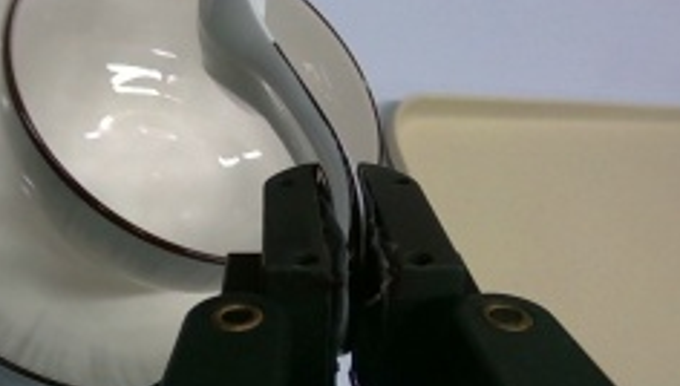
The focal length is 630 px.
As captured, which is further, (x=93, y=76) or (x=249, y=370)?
(x=93, y=76)

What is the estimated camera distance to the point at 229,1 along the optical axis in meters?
0.12

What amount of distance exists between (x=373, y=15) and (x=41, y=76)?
22.8 cm

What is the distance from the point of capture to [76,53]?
184 millimetres

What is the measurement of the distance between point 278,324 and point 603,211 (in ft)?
1.19

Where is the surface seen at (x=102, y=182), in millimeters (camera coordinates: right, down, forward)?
(-82, -3, 208)

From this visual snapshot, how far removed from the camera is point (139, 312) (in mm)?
188

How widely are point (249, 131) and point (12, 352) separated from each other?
110 mm

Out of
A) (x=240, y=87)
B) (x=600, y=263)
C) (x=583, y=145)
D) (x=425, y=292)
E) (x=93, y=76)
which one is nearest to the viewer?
(x=425, y=292)

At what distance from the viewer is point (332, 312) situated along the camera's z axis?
0.275 feet

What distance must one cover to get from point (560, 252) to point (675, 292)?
0.323ft

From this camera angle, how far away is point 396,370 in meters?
0.08

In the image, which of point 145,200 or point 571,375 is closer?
point 571,375

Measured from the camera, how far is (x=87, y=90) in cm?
19.6

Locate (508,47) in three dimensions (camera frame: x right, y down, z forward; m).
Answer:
(0.111, -0.097, 0.432)

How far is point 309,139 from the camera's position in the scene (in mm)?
116

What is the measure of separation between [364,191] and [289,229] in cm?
2.4

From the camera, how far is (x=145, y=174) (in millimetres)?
218

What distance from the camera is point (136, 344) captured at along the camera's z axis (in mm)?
179

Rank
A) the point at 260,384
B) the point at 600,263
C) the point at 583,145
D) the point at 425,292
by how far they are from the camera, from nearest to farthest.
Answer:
the point at 260,384
the point at 425,292
the point at 600,263
the point at 583,145

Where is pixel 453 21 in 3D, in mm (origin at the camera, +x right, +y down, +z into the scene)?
(71, -109, 410)

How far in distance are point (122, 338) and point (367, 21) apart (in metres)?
0.24

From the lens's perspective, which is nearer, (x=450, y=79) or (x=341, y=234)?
(x=341, y=234)
